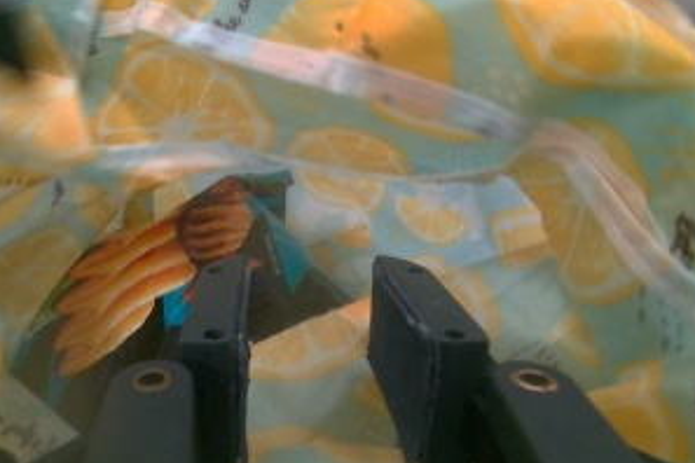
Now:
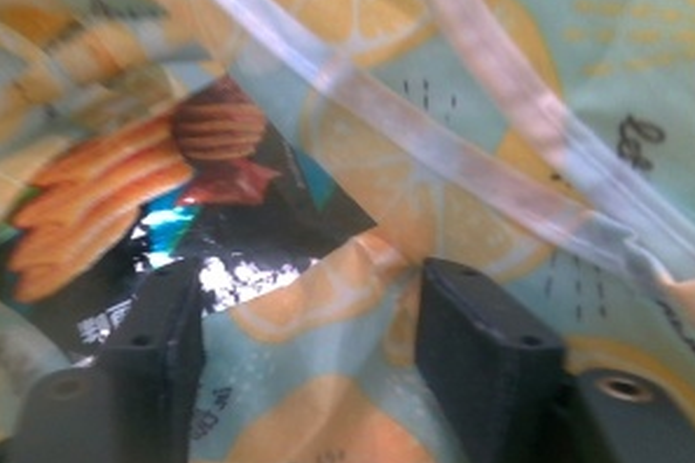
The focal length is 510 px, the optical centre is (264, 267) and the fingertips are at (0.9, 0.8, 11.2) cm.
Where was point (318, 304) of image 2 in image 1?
[291, 361]
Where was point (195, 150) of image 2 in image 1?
[196, 249]
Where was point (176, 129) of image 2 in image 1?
[181, 230]
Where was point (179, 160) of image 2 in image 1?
[184, 258]
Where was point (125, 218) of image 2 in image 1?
[143, 308]
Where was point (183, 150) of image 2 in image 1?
[187, 249]
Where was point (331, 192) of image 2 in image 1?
[302, 276]
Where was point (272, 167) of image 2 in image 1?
[256, 258]
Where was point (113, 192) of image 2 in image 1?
[133, 285]
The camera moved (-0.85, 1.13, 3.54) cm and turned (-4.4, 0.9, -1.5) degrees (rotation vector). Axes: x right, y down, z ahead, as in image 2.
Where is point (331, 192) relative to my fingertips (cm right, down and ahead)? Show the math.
In image 1: (302, 276)
Lens distortion: small
Without the rotation = (302, 276) rotated by (4.4, -0.9, 1.5) degrees = (294, 238)
Parallax in y = 238 - 192 = 46 px
Pixels from centre = 238 - 267 = -29 px
Depth = (focal length * move down - pixels from centre * move ahead) / parallax = (510 * 1.13 - (-29) * 3.54) / 46 = (576.3 - (-102.66)) / 46 = 678.96 / 46 = 14.8 cm
Right of the camera = (x - centre x) * depth / focal length = (331 - 264) * 14.8 / 510 = 1.9 cm
Down from the camera = (y - centre y) * depth / focal length = (192 - 267) * 14.8 / 510 = -2.2 cm
From the fingertips = (right, down, depth) - fingertips = (1.9, -2.2, 14.8) - (0.9, 0.8, 11.2) = (1.0, -3.0, 3.6) cm
Between the fingers? no
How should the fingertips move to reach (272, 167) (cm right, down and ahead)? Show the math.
In image 1: (256, 258)
Lens distortion: small
Without the rotation = (256, 258) rotated by (4.4, -0.9, 1.5) degrees = (249, 218)
Parallax in y = 218 - 167 = 51 px
Pixels from centre = 218 - 267 = -49 px
Depth = (focal length * move down - pixels from centre * move ahead) / parallax = (510 * 1.13 - (-49) * 3.54) / 51 = (576.3 - (-173.46)) / 51 = 749.76 / 51 = 14.7 cm
Right of the camera = (x - centre x) * depth / focal length = (272 - 264) * 14.7 / 510 = 0.2 cm
Down from the camera = (y - centre y) * depth / focal length = (167 - 267) * 14.7 / 510 = -2.9 cm
From the fingertips = (right, down, depth) - fingertips = (0.2, -2.9, 14.7) - (0.9, 0.8, 11.2) = (-0.7, -3.7, 3.5) cm
Between the fingers? no
